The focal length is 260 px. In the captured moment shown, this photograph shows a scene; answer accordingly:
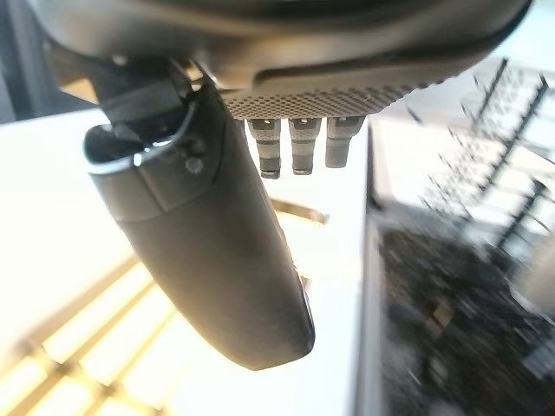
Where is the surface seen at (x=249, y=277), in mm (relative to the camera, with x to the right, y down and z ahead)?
(-8, 17, 73)

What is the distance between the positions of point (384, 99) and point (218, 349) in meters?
0.093

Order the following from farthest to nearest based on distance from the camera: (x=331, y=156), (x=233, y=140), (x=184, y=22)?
(x=331, y=156) > (x=233, y=140) > (x=184, y=22)

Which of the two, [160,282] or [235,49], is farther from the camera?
[160,282]

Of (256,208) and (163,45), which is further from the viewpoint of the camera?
(256,208)

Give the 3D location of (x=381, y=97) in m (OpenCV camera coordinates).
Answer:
(0.027, -0.031, 0.069)

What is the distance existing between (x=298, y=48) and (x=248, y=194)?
0.033 metres

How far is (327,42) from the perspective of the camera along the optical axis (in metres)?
0.046

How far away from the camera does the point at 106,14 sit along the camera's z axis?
40 millimetres

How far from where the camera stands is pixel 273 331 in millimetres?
88

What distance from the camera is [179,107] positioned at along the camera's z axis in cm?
5.0

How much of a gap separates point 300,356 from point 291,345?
0.038 feet

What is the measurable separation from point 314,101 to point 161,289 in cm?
6.8

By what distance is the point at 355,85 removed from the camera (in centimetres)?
6.1

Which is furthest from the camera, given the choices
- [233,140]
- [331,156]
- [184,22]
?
[331,156]

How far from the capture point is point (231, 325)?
3.16 inches

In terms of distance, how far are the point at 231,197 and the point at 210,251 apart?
0.048 feet

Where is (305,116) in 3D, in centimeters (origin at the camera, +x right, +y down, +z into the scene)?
(1.0, -3.4, 8.9)

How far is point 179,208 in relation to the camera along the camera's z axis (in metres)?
0.057

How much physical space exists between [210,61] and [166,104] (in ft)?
0.038

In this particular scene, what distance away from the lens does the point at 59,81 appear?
0.052m

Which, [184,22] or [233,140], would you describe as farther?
[233,140]

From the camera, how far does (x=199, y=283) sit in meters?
0.069
